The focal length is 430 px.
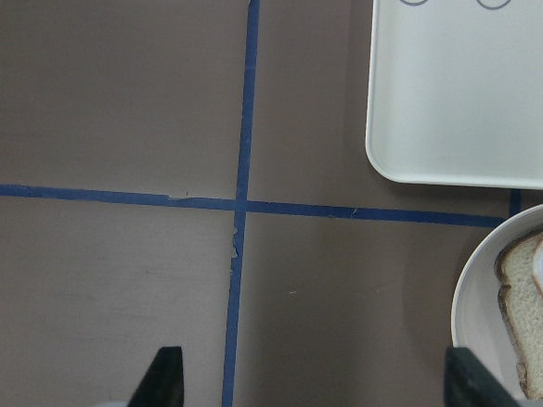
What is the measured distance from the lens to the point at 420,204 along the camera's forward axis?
1.233 ft

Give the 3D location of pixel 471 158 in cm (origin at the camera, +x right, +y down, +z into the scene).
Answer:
(17.3, -3.9, 37.1)

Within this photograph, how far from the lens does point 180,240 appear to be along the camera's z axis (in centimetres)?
38.2

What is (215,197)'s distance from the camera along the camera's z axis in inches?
14.98

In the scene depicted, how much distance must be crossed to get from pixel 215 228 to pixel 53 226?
144 millimetres

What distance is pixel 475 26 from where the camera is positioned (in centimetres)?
37.0

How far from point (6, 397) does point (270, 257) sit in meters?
0.27

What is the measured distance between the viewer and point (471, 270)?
35.7 centimetres

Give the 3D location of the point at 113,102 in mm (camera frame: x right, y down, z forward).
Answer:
(-139, -89, 381)

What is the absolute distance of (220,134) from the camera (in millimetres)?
379

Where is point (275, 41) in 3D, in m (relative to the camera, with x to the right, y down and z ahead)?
(0.003, -0.142, 0.376)

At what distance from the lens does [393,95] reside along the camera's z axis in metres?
0.37

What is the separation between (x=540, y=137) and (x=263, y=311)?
28.5 centimetres

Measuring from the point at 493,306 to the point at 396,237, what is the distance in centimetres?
10.1

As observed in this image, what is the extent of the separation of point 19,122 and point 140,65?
0.12 m

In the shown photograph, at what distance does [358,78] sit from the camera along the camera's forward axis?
14.75 inches

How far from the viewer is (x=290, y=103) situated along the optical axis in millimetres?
377

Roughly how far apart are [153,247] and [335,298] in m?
0.17
